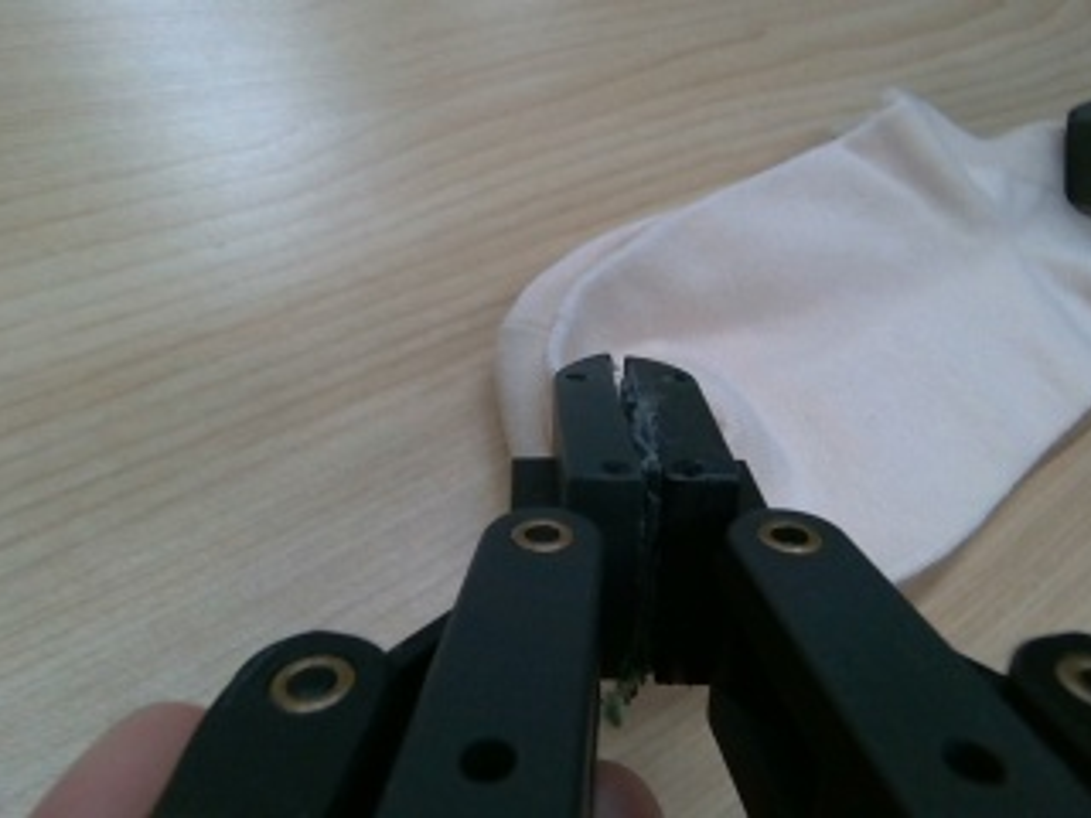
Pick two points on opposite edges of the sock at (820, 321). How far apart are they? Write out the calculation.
Actual size ≈ 8.5 cm
Opposite edges: (720, 192), (977, 523)
Apparent size = √((977 − 720)² + (523 − 192)²) = 419 px
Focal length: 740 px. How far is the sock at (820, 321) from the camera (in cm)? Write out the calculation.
Distance from the camera = focal length × actual size ÷ apparent size = 740 × 8.5 ÷ 419 = 15.0 cm
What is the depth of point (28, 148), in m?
0.153
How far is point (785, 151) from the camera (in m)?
0.202
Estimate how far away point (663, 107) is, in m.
0.203
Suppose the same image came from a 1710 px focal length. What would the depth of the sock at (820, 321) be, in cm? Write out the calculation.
Distance from the camera = focal length × actual size ÷ apparent size = 1710 × 8.5 ÷ 419 = 34.7 cm
